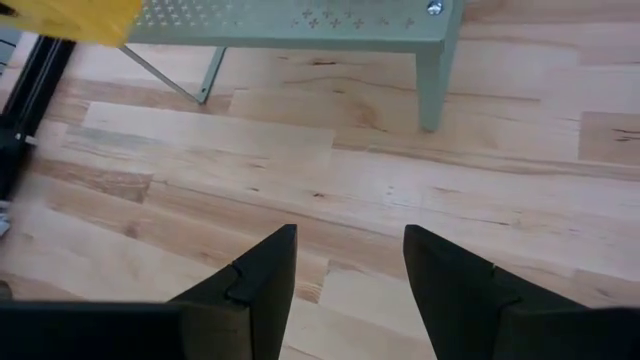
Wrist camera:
[request] Which is the more distant of point (x=22, y=139) and point (x=476, y=38)? Reply in plain English.
[reply] Of point (x=22, y=139) and point (x=476, y=38), the one sitting further away is point (x=22, y=139).
[request] Between point (x=166, y=38) and point (x=303, y=192), which is at greater depth? Reply in plain English.
[reply] In terms of distance to the camera, between point (x=166, y=38) and point (x=303, y=192) the larger belongs to point (x=303, y=192).
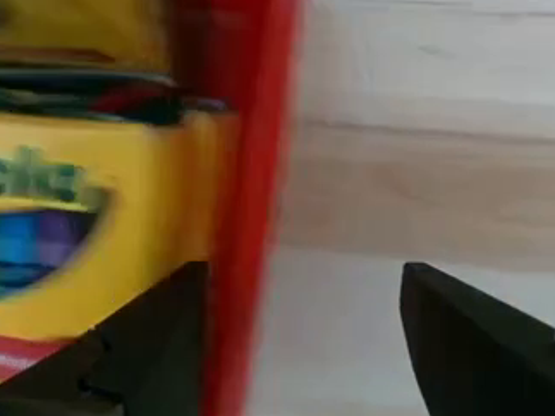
[request] Which is the more distant of point (x=164, y=253) and point (x=95, y=370)? Reply in plain English.
[reply] Of point (x=164, y=253) and point (x=95, y=370), the one sitting further away is point (x=164, y=253).
[request] Between point (x=291, y=399) and point (x=201, y=121), which is at greater depth? Reply in plain English.
[reply] In terms of distance to the camera, between point (x=291, y=399) and point (x=201, y=121) the larger belongs to point (x=291, y=399).
